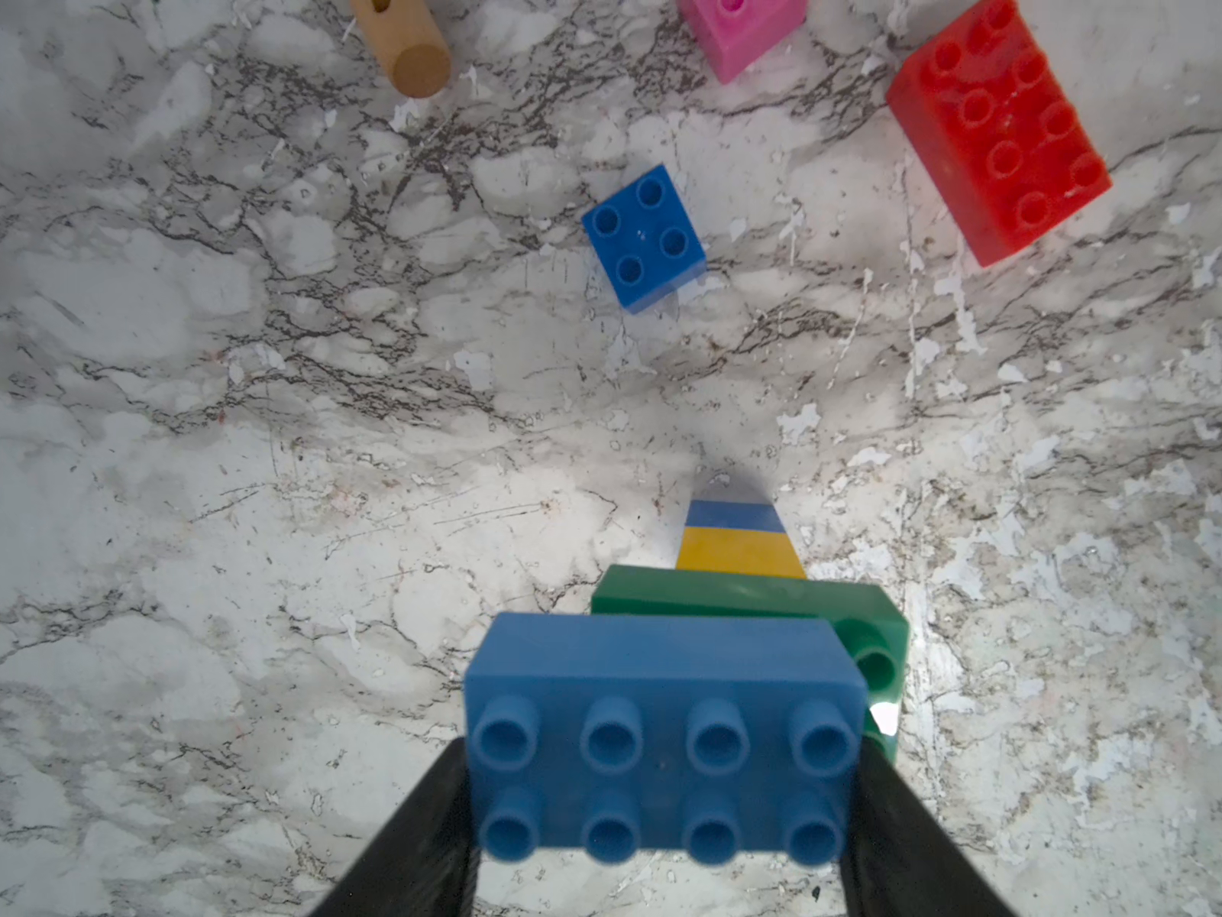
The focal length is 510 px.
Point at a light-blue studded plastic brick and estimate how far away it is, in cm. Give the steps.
Location: (664, 733)
Edges: (468, 736), (858, 743)
Size in pixels = sqrt((858 - 468)**2 + (743 - 736)**2) = 390 px
Actual size ~ 5.9 cm
Distance = focal length * actual size / size in pixels = 510 * 5.9 / 390 = 7.7 cm
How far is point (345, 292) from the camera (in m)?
0.205
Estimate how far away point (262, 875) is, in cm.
25.4
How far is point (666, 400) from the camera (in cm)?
19.5
